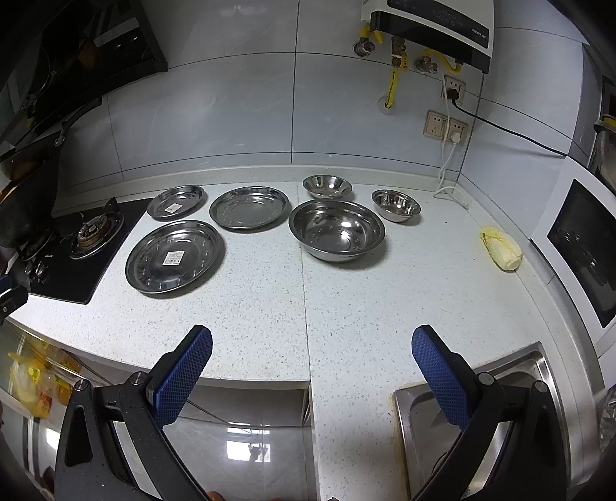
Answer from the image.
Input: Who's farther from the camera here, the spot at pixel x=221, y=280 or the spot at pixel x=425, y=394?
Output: The spot at pixel x=221, y=280
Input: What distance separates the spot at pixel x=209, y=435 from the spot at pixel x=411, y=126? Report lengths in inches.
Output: 52.5 inches
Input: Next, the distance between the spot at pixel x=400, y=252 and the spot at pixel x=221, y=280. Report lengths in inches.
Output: 13.3 inches
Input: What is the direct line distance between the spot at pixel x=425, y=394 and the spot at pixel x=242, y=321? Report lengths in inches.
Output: 10.5 inches
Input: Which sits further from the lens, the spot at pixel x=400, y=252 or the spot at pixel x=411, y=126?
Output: The spot at pixel x=411, y=126
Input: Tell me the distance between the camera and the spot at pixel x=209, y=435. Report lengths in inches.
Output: 28.2 inches
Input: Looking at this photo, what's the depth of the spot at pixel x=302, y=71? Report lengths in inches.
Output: 17.4 inches
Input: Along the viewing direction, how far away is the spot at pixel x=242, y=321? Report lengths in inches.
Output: 12.4 inches
